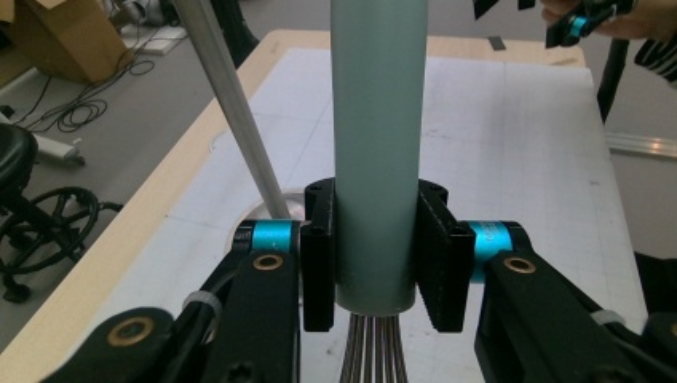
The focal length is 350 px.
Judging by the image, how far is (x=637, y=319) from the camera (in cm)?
29.7

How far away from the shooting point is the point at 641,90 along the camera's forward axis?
1380 mm

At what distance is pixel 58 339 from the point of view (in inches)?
13.57

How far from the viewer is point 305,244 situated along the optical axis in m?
0.076

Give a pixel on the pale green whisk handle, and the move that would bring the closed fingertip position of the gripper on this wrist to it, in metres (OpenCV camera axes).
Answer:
(376, 144), offset (-0.001, -0.019, -0.030)

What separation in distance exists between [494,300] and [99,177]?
5.534 feet

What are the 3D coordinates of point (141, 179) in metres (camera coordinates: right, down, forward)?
(-0.793, -0.049, 1.386)

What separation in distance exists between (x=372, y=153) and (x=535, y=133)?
0.444 m

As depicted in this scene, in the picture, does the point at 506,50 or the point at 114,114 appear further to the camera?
the point at 114,114

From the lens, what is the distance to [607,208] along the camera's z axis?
368 millimetres

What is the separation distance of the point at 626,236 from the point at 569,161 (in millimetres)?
105

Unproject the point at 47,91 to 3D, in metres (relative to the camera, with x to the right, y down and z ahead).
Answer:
(-1.593, -0.546, 1.878)

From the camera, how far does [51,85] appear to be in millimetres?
1912

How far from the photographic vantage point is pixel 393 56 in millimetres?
79

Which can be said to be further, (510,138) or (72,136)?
(72,136)

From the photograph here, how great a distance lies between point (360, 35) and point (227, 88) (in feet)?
0.531

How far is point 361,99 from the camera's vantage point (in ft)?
0.268

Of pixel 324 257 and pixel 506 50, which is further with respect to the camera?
pixel 506 50
